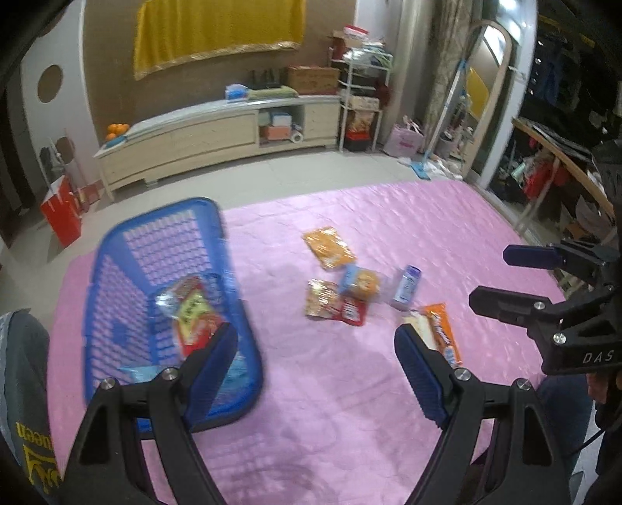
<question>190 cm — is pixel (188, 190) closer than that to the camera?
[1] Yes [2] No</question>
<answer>[1]</answer>
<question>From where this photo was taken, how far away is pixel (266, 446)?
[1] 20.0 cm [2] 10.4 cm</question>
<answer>[1]</answer>
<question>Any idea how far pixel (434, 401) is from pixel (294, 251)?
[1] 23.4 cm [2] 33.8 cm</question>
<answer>[2]</answer>
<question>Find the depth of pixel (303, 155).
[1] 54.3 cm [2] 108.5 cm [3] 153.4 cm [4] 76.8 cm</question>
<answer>[3]</answer>
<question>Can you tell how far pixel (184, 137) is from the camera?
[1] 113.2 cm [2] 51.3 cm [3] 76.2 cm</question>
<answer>[1]</answer>
